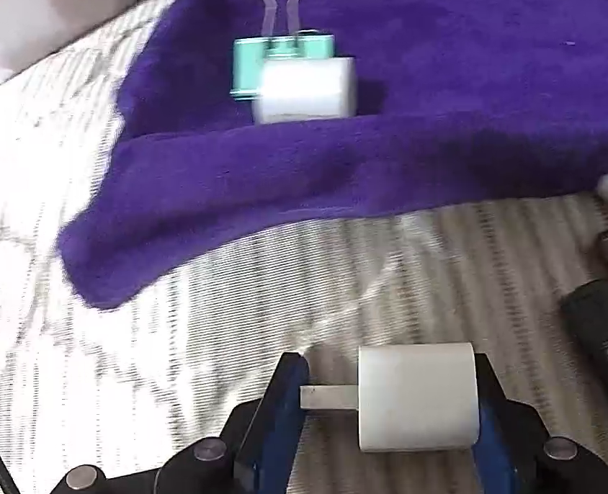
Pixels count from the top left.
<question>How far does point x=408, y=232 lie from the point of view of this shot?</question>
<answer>I'd say 146 mm.</answer>
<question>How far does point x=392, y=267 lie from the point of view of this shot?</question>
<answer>I'd say 141 mm.</answer>
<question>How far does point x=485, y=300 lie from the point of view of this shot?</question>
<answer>I'd say 130 mm.</answer>
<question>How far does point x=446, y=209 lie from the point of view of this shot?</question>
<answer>I'd say 148 mm.</answer>
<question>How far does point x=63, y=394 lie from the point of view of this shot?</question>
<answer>I'd say 140 mm.</answer>
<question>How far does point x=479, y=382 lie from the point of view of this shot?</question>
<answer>I'd say 96 mm.</answer>
